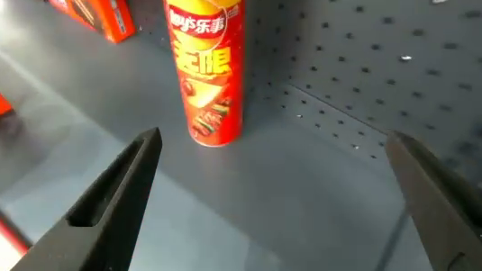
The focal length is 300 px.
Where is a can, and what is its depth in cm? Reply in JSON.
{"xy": [204, 8], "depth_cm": 21.8}
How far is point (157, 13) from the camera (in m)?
0.415
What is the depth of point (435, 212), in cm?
8.8
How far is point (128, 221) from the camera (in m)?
0.089
